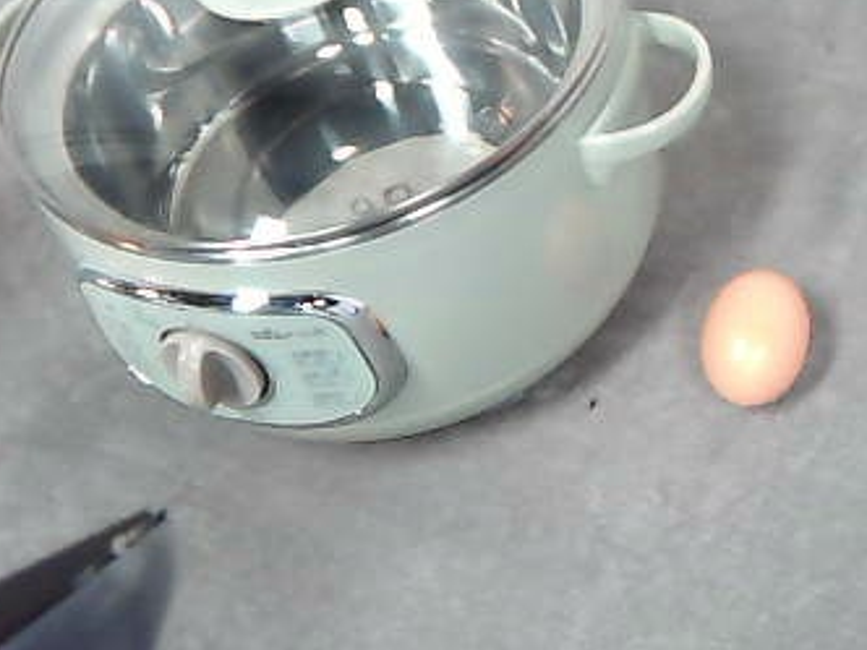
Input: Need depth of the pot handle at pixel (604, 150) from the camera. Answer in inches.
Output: 16.2
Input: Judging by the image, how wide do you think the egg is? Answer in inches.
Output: 1.7
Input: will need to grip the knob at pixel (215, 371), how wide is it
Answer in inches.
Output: 1.3
